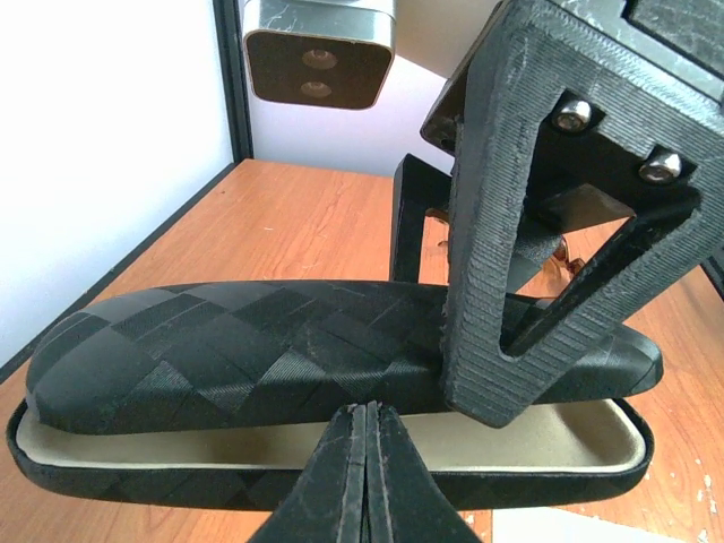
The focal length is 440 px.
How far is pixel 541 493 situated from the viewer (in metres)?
0.104

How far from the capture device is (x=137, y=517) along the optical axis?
30.7 centimetres

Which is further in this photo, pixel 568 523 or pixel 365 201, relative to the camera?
pixel 365 201

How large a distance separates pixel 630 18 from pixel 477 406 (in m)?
0.081

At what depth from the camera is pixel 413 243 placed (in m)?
0.154

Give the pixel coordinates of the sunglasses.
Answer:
[560,260]

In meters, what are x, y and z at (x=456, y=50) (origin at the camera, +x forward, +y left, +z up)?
(0.132, -0.029, 0.067)

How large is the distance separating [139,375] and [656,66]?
4.64 inches

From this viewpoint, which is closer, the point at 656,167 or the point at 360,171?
the point at 656,167

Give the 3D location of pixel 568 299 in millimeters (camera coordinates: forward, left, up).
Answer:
(96, -46, -6)

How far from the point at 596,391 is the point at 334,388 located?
0.199ft

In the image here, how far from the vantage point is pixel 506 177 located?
0.280 ft

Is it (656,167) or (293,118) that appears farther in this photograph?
(293,118)

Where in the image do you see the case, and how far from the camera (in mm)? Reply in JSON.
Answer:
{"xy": [227, 341], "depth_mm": 98}

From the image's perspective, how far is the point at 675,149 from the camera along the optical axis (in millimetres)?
84

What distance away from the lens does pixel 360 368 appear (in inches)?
3.71

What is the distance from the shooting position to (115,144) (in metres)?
0.534

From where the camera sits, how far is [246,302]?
11.3 centimetres

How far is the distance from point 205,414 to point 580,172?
95 millimetres
